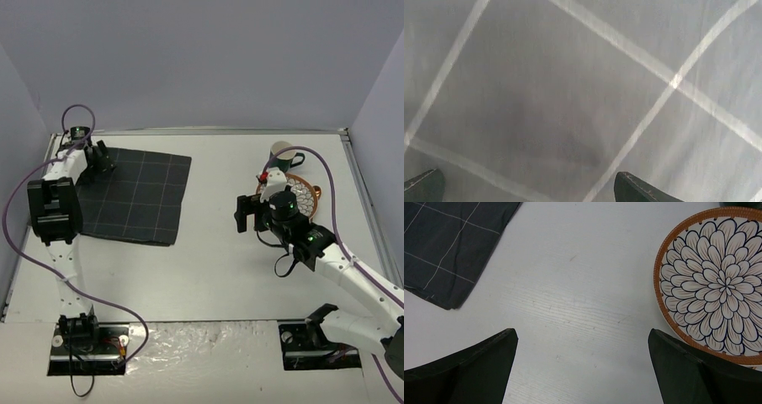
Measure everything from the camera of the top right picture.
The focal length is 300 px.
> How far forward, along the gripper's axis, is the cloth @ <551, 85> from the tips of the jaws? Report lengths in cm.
2.6
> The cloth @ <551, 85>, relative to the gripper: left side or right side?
right
